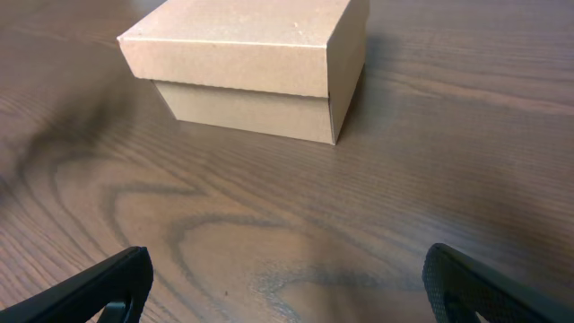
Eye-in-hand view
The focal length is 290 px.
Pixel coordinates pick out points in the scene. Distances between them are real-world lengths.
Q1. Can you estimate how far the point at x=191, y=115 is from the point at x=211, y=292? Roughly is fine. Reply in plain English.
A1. I'd say 8 inches.

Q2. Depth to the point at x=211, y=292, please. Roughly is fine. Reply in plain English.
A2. Depth: 8 inches.

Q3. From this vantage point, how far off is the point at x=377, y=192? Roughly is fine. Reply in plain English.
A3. Depth: 9 inches.

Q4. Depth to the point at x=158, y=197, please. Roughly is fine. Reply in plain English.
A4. About 11 inches from the camera.

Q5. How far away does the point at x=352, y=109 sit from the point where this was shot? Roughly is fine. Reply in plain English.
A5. Roughly 12 inches from the viewpoint.

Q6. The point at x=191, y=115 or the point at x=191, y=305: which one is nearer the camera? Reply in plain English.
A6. The point at x=191, y=305 is in front.

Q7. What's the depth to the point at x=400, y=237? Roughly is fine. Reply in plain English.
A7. Close to 8 inches.

